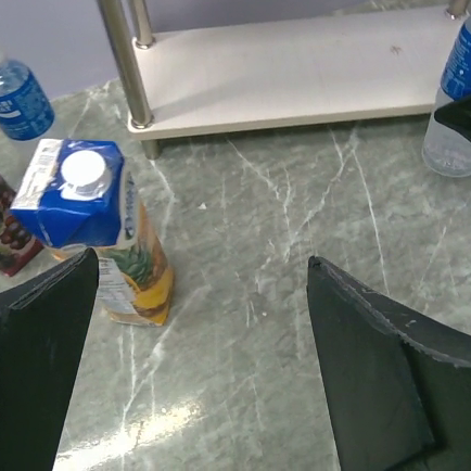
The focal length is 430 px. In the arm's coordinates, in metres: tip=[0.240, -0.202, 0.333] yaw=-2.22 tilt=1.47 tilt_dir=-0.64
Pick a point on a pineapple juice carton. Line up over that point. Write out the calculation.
Pineapple juice carton: pixel (76, 199)
Where the gripper would land: (222, 412)
Offset right in the image: about -0.094 m
Offset up in the image: about 0.096 m
Image right, in the arm's axes = (cos(yaw), sin(yaw)) = (cos(-2.22), sin(-2.22)) = (-0.605, -0.797)
Image up, in the arm's axes = (-sin(yaw), cos(yaw)) = (0.797, -0.605)
Move = offset right * image right + offset up * image up = -0.094 * (-0.605, -0.797) + 0.096 * (0.797, -0.605) = (0.133, 0.017) m
Target = tip + move = (0.240, -0.202) + (0.133, 0.017) = (0.373, -0.185) m
Length of the move = sqrt(0.133^2 + 0.017^2) = 0.134 m
Lined up already (within 0.02 m)? 0.134 >= 0.02, so no
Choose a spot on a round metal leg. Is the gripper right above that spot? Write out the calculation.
Round metal leg: pixel (151, 145)
Where the gripper would land: (222, 412)
Offset right in the image: about -0.100 m
Offset up in the image: about 0.325 m
Image right, in the arm's axes = (cos(yaw), sin(yaw)) = (cos(-2.22), sin(-2.22)) = (-0.605, -0.797)
Image up, in the arm's axes = (-sin(yaw), cos(yaw)) = (0.797, -0.605)
Move = offset right * image right + offset up * image up = -0.100 * (-0.605, -0.797) + 0.325 * (0.797, -0.605) = (0.320, -0.117) m
Target = tip + move = (0.240, -0.202) + (0.320, -0.117) = (0.560, -0.319) m
Length of the move = sqrt(0.320^2 + (-0.117)^2) = 0.341 m
Lined up (within 0.02 m)? 0.341 >= 0.02, so no
